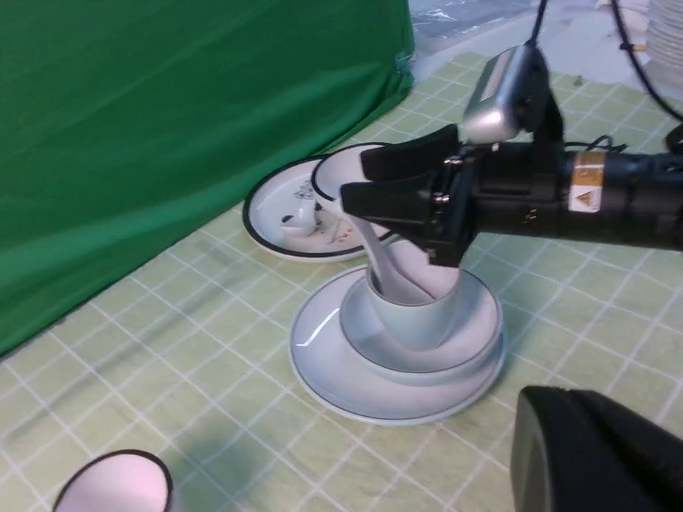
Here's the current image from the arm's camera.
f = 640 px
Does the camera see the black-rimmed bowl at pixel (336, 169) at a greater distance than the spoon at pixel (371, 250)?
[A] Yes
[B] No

A

